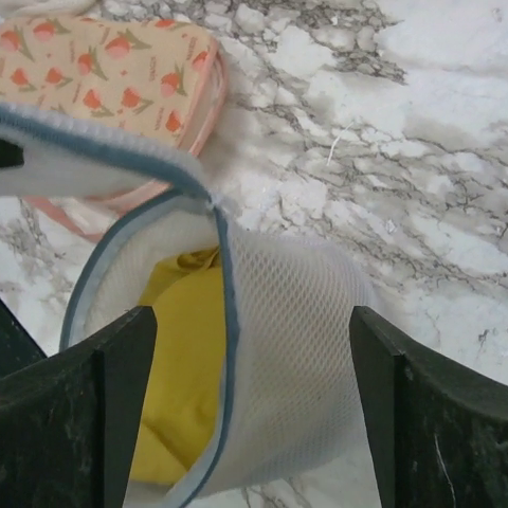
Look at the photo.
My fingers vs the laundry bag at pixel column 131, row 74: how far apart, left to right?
11.9 cm to the left.
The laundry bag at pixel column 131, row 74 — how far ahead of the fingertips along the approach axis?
Around 32.3 cm.
